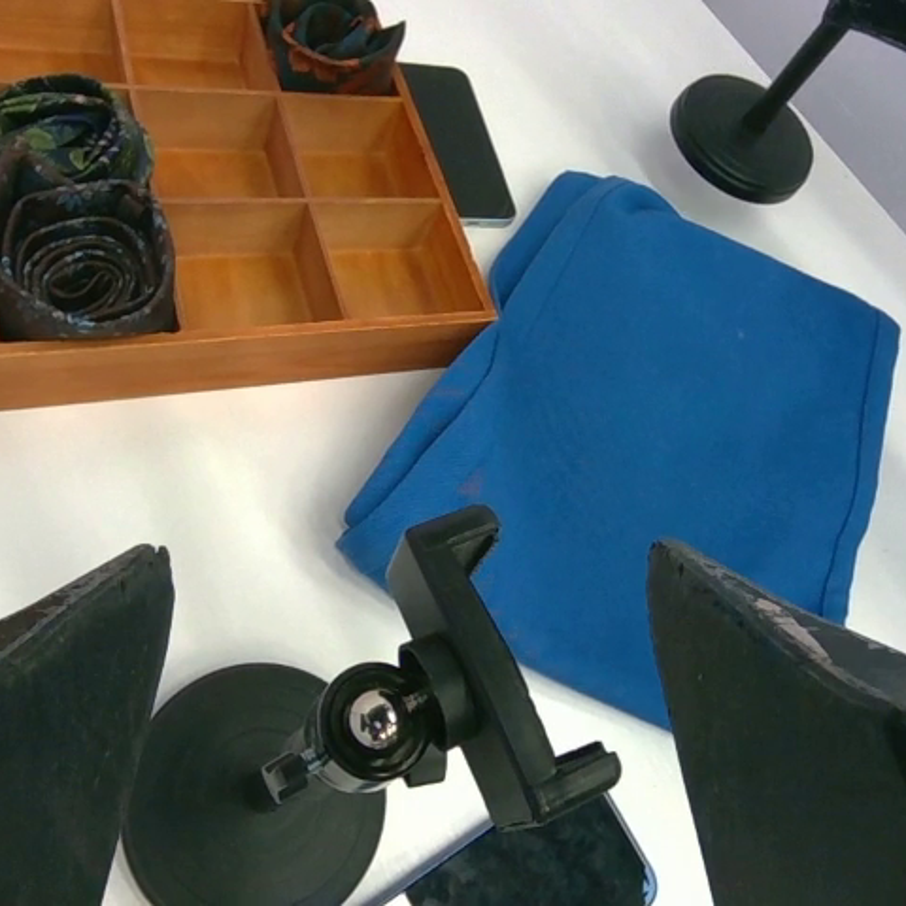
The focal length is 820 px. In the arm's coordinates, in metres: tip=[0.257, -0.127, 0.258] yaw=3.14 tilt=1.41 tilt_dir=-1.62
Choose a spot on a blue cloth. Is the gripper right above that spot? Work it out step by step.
Blue cloth: pixel (655, 410)
Going straight down, the gripper lands at: (251, 764)
Error right in the image ~ 0.216 m
Error up in the image ~ 0.203 m
Image right, in the arm's axes = (cos(yaw), sin(yaw)) = (cos(3.14), sin(3.14)) = (-1.000, 0.002)
Image up, in the arm's axes = (-sin(yaw), cos(yaw)) = (-0.002, -1.000)
Move = error right * image right + error up * image up = 0.216 * (-1.000, 0.002) + 0.203 * (-0.002, -1.000) = (-0.216, -0.203) m
New position = tip + move = (0.257, -0.127) + (-0.216, -0.203) = (0.041, -0.330) m
Distance to move = sqrt((-0.216)**2 + (-0.203)**2) = 0.296 m
Lined up (within 0.02 m)? 0.296 >= 0.02, so no
